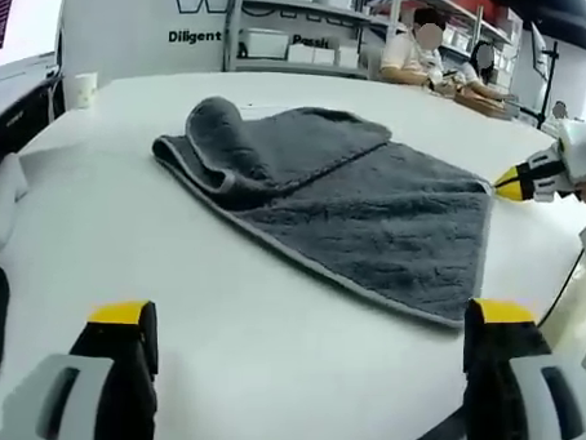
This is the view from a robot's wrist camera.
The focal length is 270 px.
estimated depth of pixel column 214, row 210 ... 24 centimetres
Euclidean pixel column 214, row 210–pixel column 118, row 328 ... 17 centimetres
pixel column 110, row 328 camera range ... 8 centimetres
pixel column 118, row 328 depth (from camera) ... 8 centimetres
